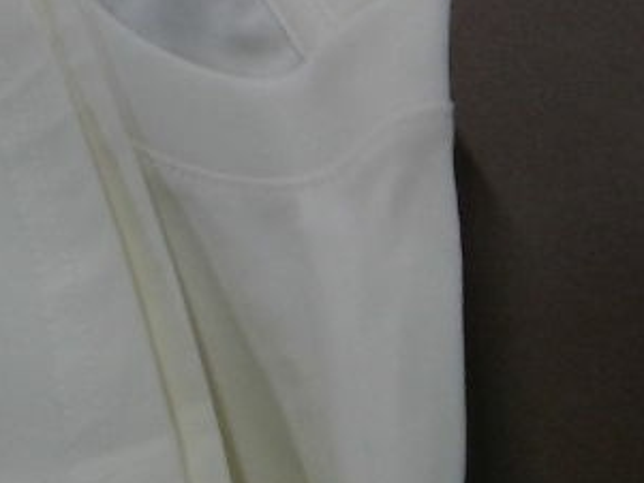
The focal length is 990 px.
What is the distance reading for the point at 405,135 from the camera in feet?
0.65

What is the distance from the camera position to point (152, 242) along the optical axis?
0.680 ft

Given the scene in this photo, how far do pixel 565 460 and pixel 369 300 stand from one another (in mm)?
47

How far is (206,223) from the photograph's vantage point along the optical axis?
20.6cm

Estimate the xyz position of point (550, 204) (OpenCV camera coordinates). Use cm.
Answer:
(4.4, -0.7, 19.1)

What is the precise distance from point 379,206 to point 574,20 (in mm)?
52

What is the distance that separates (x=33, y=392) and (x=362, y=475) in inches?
2.92

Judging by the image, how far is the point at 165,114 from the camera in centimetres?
20.9

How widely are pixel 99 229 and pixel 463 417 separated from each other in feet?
0.28

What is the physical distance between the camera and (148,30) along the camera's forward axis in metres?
0.21

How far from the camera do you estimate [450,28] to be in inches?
7.81

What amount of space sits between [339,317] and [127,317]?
0.05m

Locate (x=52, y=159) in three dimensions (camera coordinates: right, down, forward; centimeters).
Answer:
(-5.9, -1.8, 21.5)

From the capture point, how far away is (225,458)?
19.9 centimetres

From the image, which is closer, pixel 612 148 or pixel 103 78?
pixel 612 148

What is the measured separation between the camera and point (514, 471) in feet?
0.62

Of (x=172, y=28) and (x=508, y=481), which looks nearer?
(x=508, y=481)

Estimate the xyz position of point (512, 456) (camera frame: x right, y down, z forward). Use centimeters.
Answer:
(3.6, 4.1, 18.9)

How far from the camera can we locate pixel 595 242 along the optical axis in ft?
0.62

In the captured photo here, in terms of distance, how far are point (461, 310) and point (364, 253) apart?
22 mm
